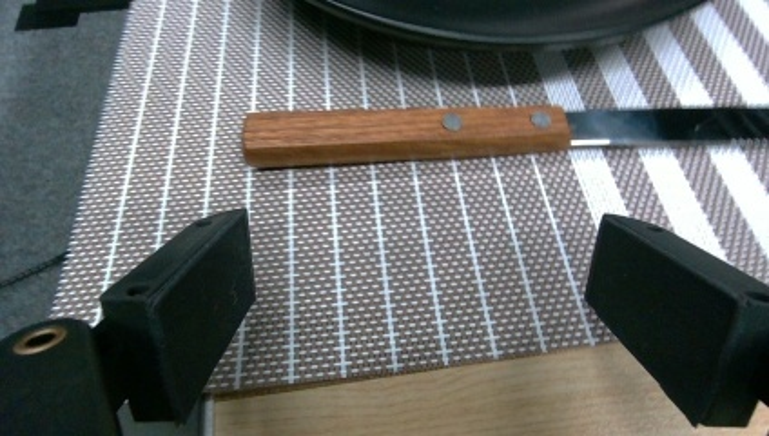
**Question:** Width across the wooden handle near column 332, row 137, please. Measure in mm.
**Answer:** 15

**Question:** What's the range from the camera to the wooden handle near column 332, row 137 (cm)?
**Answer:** 11.5

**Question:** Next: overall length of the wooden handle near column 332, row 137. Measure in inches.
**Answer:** 3.8

